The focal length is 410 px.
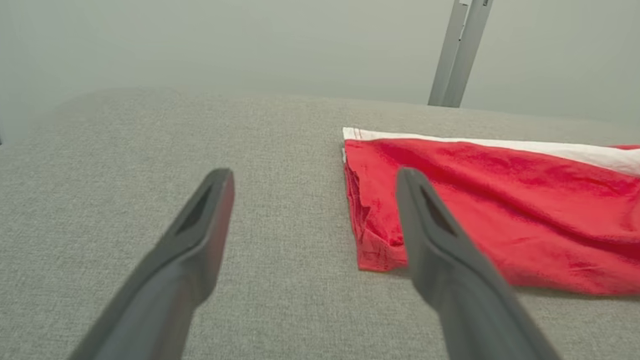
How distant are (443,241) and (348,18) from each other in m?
0.78

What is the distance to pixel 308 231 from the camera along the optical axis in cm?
31.1

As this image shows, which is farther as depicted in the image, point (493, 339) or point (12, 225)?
point (12, 225)

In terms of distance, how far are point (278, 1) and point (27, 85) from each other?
1.863 feet

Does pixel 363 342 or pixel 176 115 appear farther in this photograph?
pixel 176 115

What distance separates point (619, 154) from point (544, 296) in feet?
0.55

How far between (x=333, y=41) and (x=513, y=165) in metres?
0.54

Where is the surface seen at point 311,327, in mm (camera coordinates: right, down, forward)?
(-6, 89, 251)

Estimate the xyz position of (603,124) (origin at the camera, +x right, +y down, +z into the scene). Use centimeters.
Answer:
(40.5, -8.0, 59.3)

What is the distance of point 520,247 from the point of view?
0.943 feet

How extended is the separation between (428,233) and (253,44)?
2.581 ft

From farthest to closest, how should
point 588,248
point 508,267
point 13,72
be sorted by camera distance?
point 13,72 > point 588,248 > point 508,267

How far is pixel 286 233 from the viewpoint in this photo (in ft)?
1.01

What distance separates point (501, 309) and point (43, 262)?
0.29 meters

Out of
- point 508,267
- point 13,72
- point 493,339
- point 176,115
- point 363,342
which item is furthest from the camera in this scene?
point 13,72

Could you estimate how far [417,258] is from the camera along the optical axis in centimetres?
8.6

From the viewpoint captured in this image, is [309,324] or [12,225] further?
[12,225]

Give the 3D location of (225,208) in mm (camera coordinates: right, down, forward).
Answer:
(-22, 7, 95)

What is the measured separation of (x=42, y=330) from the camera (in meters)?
0.23

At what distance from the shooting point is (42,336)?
0.730ft

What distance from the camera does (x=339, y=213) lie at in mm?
332

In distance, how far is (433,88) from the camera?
2.883ft

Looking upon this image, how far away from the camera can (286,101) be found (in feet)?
1.72
